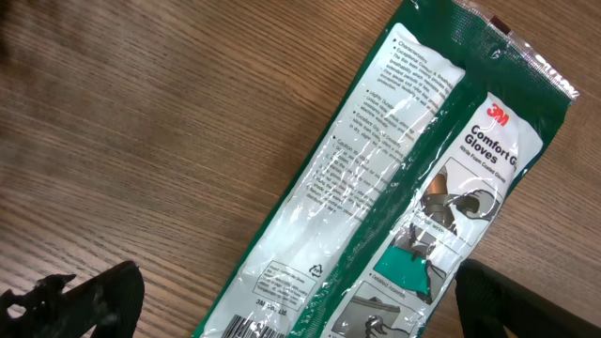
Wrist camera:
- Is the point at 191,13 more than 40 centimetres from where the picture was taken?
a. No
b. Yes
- a
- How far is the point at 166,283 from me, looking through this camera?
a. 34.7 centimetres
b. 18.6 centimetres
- b
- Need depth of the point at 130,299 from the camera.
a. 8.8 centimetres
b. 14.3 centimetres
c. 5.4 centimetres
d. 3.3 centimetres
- a
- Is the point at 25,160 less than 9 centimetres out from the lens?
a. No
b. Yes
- a
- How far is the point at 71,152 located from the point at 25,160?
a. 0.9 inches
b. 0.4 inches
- a
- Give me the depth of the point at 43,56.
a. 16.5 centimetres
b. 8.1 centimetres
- a
